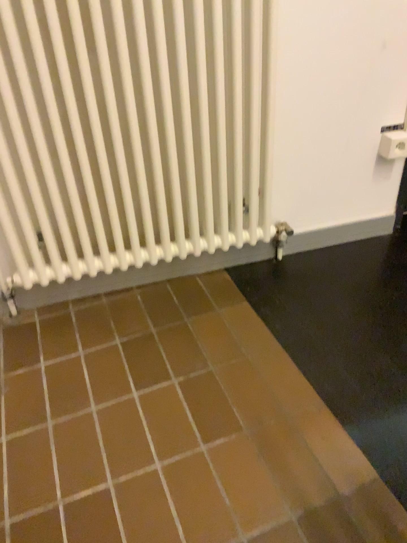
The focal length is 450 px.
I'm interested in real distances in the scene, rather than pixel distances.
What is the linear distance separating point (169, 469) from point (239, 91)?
0.91 meters

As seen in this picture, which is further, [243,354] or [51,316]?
[51,316]

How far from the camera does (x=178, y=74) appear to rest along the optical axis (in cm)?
117

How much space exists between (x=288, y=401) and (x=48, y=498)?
568 millimetres

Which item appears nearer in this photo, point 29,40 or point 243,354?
point 29,40

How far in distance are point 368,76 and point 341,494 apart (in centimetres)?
112

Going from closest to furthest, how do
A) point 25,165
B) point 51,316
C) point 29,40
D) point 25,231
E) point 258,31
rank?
1. point 29,40
2. point 258,31
3. point 25,165
4. point 25,231
5. point 51,316

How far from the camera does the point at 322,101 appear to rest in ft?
4.40

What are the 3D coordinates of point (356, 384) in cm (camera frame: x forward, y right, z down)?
(111, 37, 29)

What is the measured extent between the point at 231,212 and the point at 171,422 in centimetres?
62

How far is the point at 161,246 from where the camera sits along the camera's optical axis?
1379 millimetres

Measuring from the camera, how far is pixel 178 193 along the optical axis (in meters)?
1.29

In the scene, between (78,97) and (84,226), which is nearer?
(78,97)

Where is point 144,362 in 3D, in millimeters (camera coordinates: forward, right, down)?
(1198, -154, 256)

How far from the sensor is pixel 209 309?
135cm

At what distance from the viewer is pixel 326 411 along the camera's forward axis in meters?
1.07

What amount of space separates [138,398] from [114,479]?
0.21 m

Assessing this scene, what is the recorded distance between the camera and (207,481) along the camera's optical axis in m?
0.93

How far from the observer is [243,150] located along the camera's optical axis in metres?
1.28

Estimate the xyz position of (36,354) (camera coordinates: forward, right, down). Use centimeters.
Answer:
(126, -46, 24)

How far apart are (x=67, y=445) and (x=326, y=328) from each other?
75cm

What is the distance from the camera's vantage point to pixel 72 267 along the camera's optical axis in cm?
134

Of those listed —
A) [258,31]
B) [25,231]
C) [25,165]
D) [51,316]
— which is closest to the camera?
[258,31]
